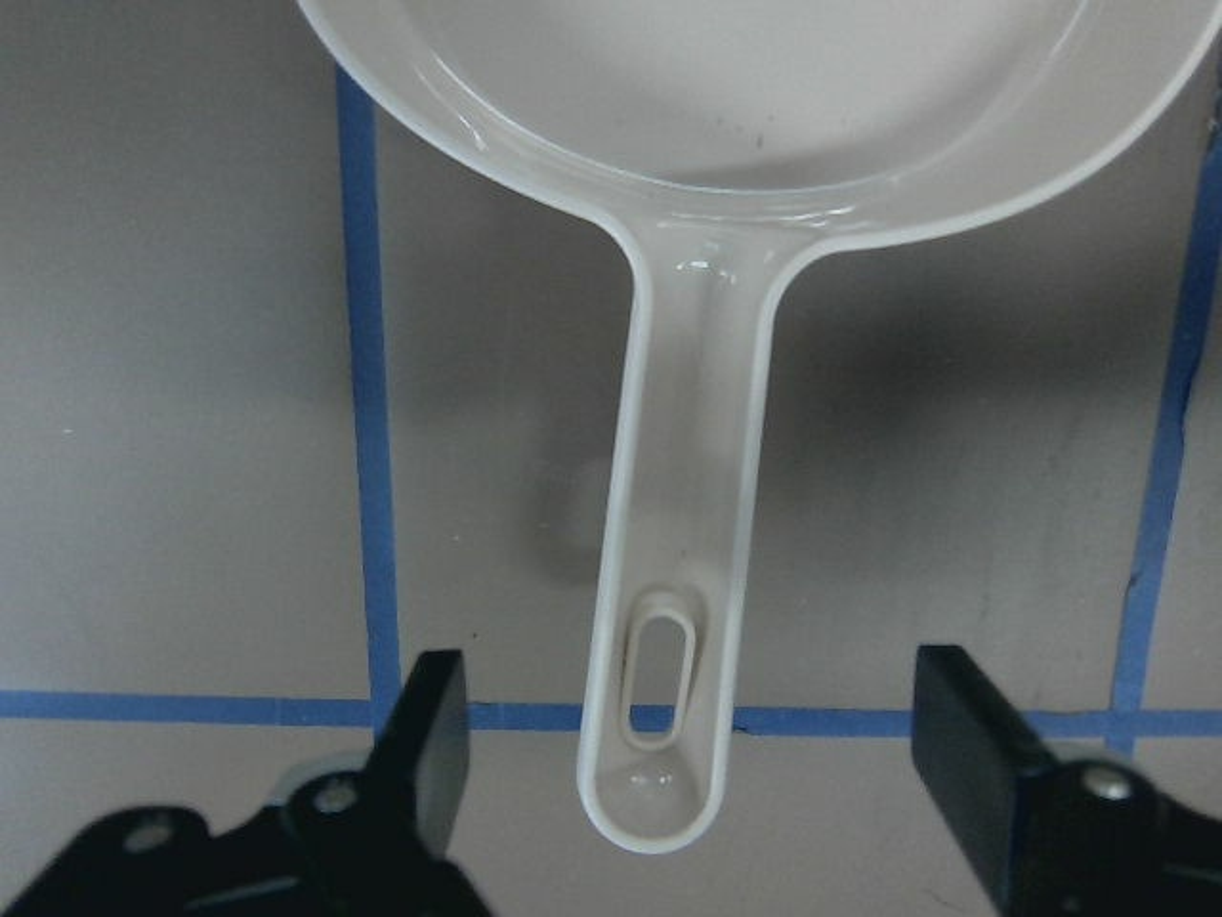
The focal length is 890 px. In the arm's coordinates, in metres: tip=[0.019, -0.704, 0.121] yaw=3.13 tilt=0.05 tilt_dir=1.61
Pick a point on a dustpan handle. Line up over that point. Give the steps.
Dustpan handle: at (669, 574)
Going straight down, the gripper lands at: (682, 586)
Offset right in the picture ≈ -0.002 m
Offset up in the picture ≈ 0.003 m
Picture right, in the arm's axes = (cos(yaw), sin(yaw)) = (cos(3.13), sin(3.13)) = (-1.000, 0.012)
Picture up, in the arm's axes = (-sin(yaw), cos(yaw)) = (-0.012, -1.000)
Move = offset right * picture right + offset up * picture up = -0.002 * (-1.000, 0.012) + 0.003 * (-0.012, -1.000) = (0.002, -0.003) m
Target = tip + move = (0.019, -0.704) + (0.002, -0.003) = (0.021, -0.707) m
Length of the move = sqrt(0.002^2 + (-0.003)^2) = 0.004 m
Lined up already (within 0.02 m)? 0.004 < 0.02, so yes
